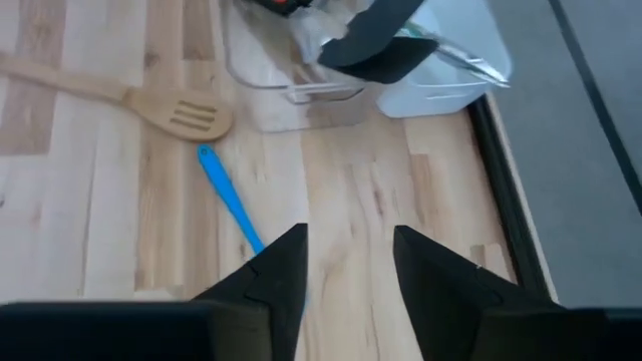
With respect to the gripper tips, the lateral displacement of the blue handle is 132 mm to the left.
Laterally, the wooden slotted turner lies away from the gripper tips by 162 mm to the left.
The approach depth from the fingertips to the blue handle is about 239 mm.
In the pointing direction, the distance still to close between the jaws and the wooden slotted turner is 274 mm.
